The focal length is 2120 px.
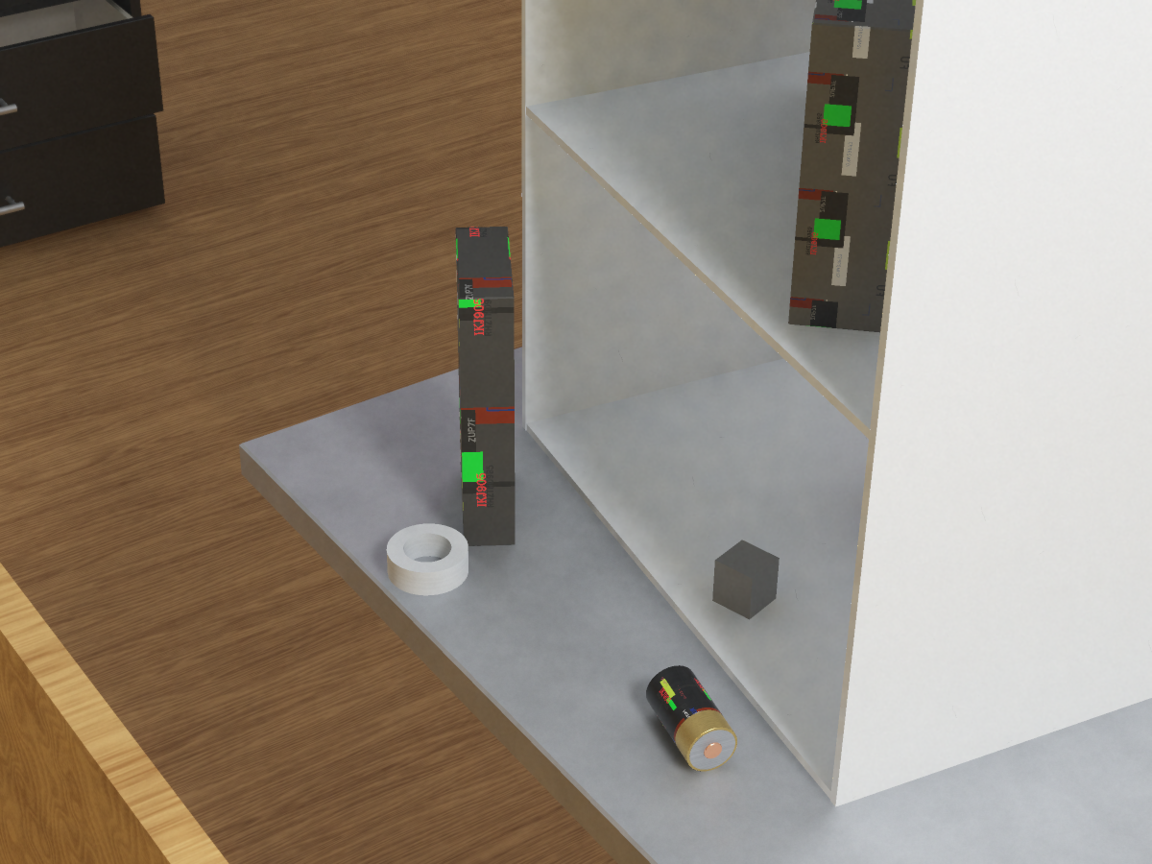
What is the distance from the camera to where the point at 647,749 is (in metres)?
1.277

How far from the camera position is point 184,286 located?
2.931 meters

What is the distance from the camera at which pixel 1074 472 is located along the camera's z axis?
1.178m

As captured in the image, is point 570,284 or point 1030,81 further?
point 570,284

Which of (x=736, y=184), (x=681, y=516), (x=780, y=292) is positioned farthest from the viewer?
(x=681, y=516)

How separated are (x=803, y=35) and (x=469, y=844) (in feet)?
2.997

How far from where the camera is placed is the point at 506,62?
140.52 inches

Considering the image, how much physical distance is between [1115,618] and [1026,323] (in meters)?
0.250

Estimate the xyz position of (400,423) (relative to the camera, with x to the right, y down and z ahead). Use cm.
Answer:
(-12.9, -0.6, 156.8)

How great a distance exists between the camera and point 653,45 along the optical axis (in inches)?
56.63

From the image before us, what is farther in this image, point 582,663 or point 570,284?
point 570,284

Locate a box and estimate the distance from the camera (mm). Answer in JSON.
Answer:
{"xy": [850, 161], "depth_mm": 1125}

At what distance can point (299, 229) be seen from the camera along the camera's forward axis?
10.077 feet

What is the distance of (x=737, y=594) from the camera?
1369 millimetres

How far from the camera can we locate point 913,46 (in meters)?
0.978

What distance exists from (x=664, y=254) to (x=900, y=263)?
508mm

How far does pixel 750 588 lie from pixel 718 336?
0.295 metres

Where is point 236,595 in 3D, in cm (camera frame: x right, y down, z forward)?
(-37.7, 18.2, 236.2)
